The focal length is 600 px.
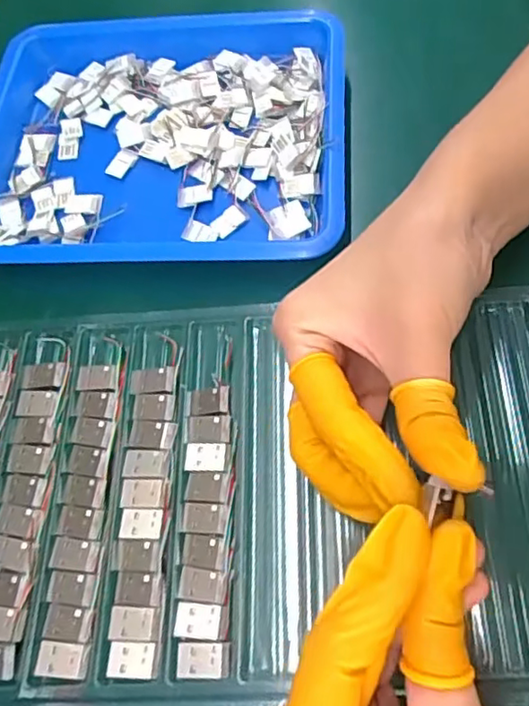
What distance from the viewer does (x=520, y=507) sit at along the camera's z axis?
268 mm

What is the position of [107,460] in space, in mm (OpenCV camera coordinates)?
(-71, 46, 296)

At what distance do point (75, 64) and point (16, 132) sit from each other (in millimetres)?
64

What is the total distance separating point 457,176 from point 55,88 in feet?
0.930

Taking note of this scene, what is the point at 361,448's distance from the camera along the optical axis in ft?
0.653

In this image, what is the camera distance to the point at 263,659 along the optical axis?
0.870 ft

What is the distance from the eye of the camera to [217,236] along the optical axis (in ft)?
1.058

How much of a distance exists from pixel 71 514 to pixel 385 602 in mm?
166

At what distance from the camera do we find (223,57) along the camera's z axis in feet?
1.173

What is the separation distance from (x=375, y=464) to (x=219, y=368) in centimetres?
12.5

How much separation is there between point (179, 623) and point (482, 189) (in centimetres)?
21.1

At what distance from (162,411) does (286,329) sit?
94 millimetres

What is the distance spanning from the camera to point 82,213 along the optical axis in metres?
0.341

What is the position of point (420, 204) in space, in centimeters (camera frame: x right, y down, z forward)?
(5.9, -5.6, 21.6)

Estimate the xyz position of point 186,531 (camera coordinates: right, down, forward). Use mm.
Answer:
(-32, 73, 283)

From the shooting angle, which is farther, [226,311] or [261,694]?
[226,311]

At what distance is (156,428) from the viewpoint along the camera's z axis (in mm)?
296

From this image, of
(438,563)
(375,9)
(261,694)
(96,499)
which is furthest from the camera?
(375,9)

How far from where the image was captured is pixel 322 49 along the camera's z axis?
349 millimetres

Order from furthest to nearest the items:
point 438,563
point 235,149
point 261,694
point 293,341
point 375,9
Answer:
point 375,9
point 235,149
point 261,694
point 293,341
point 438,563

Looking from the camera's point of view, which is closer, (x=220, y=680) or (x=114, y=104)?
(x=220, y=680)

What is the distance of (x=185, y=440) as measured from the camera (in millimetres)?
296
